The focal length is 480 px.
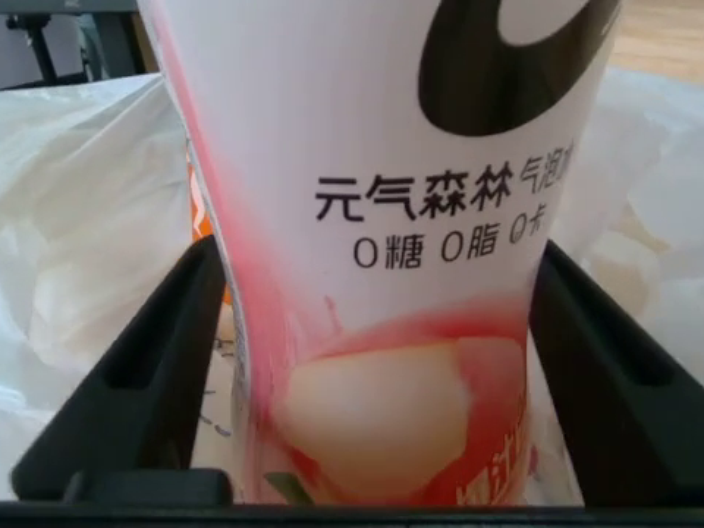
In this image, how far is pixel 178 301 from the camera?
3.87 inches

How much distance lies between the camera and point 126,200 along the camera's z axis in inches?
8.37

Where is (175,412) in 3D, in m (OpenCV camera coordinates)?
(-0.031, 0.026, 0.083)

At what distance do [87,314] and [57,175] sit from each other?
0.062 metres

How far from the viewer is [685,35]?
1.141 feet

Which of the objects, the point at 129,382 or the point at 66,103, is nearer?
the point at 129,382

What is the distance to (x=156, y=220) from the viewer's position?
0.220 m

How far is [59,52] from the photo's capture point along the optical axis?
2.744 ft

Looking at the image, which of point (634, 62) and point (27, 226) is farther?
point (634, 62)

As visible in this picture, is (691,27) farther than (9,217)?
Yes

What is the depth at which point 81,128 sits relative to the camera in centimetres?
19.9

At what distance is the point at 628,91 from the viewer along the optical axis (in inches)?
6.50

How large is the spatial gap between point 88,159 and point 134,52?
1.254 feet

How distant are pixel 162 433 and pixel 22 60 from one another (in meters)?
0.995

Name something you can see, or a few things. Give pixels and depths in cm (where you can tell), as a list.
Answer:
- shopping bag (16, 220): 18.4 cm
- pink bottle (383, 220)

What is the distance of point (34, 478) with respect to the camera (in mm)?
62

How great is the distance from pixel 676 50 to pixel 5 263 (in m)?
0.441

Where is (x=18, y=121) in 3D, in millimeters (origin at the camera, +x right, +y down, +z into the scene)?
(-139, -60, 192)
